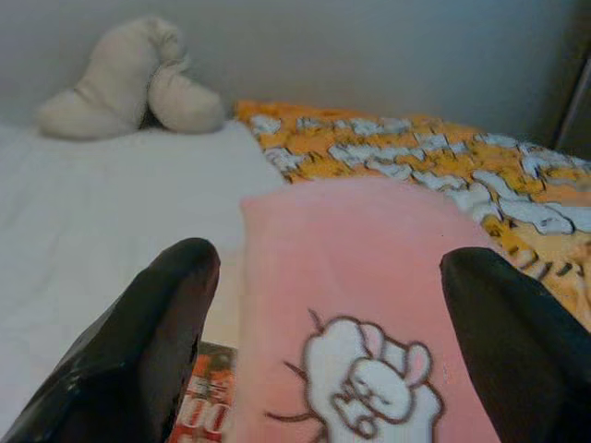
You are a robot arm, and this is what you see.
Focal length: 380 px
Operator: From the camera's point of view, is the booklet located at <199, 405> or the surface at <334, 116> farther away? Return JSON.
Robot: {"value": "surface at <334, 116>"}
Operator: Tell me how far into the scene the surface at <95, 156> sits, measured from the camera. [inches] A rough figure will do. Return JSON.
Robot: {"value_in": 33}
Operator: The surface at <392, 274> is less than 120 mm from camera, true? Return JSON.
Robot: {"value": false}
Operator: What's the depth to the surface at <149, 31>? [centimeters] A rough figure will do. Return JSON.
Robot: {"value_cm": 95}
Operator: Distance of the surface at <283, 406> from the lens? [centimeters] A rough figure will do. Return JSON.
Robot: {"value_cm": 19}
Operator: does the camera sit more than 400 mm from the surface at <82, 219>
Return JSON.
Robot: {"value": true}
